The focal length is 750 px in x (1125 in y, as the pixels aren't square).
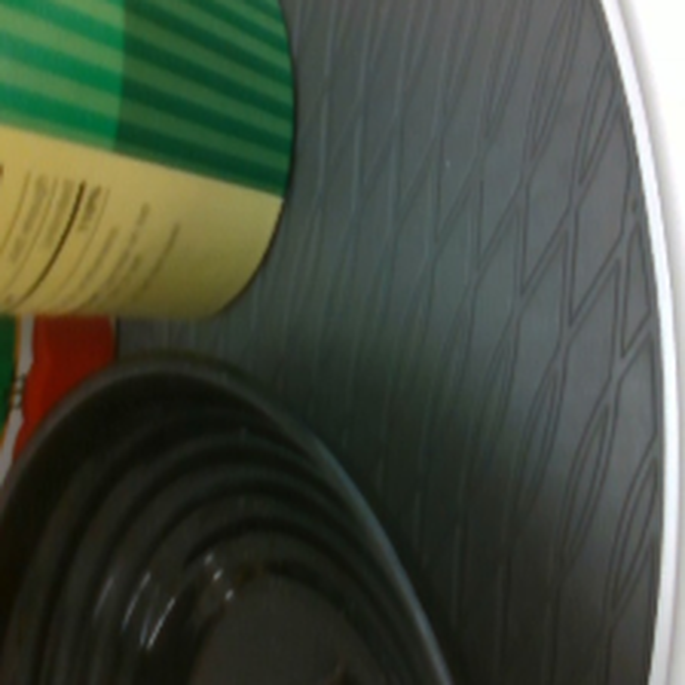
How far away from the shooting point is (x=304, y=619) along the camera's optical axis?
6.33 inches

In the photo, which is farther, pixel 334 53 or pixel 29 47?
pixel 334 53

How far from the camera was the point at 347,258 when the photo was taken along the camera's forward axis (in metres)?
0.163

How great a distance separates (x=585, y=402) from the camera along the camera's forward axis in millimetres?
137

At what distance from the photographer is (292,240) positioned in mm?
171

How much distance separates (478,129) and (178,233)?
0.202ft

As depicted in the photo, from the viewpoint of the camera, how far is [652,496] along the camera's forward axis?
131mm

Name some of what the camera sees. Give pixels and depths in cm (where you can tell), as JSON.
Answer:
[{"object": "bowl", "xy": [185, 536]}, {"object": "lazy Susan", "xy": [460, 276], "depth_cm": 14.9}]

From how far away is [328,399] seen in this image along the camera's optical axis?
0.166 m

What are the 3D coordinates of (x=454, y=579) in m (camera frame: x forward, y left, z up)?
(0.151, -0.020, -0.032)

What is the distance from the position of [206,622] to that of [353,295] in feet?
0.199

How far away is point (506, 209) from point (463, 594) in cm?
5.1

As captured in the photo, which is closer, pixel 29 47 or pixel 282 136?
pixel 29 47

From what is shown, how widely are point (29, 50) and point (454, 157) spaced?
0.078 meters

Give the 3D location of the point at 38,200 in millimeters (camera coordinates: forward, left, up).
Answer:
(125, 52, 16)

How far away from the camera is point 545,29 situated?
0.464 ft

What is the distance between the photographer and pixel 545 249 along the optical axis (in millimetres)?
141
